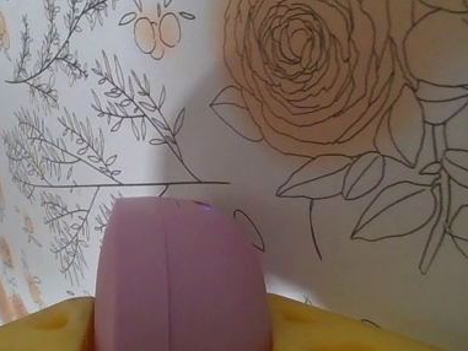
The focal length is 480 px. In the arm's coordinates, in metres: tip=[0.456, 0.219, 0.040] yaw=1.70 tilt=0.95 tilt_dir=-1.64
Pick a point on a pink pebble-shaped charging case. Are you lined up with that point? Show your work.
Pink pebble-shaped charging case: pixel (182, 317)
Where the gripper would land if lowered vertically: (261, 275)
Offset right in the picture: about 0.016 m, ignoring height (the point only appears left of the landing spot because of the viewpoint)
Offset up in the picture: about 0.013 m, ignoring height (the point only appears below the landing spot because of the viewpoint)
Picture right, in the arm's axes = (cos(yaw), sin(yaw)) = (cos(1.70), sin(1.70)) = (-0.129, 0.992)
Picture up, in the arm's axes = (-sin(yaw), cos(yaw)) = (-0.992, -0.129)
Move = offset right * picture right + offset up * picture up = 0.016 * (-0.129, 0.992) + 0.013 * (-0.992, -0.129) = (-0.015, 0.014) m
Goal = tip + move = (0.456, 0.219) + (-0.015, 0.014) = (0.441, 0.233) m
Distance to move = sqrt((-0.015)^2 + 0.014^2) = 0.021 m
Lined up (within 0.02 m)? 0.021 >= 0.02, so no
